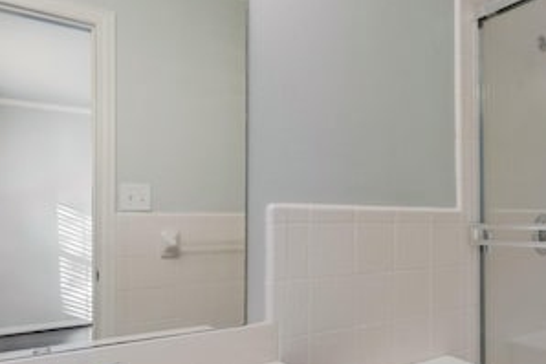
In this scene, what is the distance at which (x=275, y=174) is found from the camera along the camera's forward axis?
1.23 meters

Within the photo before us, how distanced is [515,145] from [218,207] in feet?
3.26

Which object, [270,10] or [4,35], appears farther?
[270,10]

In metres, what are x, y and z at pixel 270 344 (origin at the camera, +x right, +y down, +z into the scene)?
(0.00, 0.39, 1.15)

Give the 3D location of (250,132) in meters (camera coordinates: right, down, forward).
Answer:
(-0.04, -0.11, 1.22)

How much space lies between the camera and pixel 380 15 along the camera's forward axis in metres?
1.40

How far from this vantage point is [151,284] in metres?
1.11

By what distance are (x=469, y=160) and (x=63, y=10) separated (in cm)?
115

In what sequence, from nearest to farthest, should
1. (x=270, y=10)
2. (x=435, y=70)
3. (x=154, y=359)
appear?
(x=154, y=359) → (x=270, y=10) → (x=435, y=70)

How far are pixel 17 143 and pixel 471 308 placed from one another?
1289 millimetres

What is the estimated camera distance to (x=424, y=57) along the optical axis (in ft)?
4.83

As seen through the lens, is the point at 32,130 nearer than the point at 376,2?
Yes

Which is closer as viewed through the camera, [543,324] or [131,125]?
[131,125]

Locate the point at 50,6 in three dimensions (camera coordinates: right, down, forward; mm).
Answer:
(-400, -330, 1096)

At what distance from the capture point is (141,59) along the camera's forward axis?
1.14 meters

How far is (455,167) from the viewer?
58.9 inches

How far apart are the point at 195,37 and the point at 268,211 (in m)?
0.42

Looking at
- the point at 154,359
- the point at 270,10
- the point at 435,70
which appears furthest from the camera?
the point at 435,70

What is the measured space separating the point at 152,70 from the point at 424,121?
778 millimetres

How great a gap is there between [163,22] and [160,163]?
0.31 metres

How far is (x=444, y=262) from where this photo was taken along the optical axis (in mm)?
1422

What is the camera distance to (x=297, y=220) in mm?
1208

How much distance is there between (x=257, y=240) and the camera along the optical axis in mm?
1192
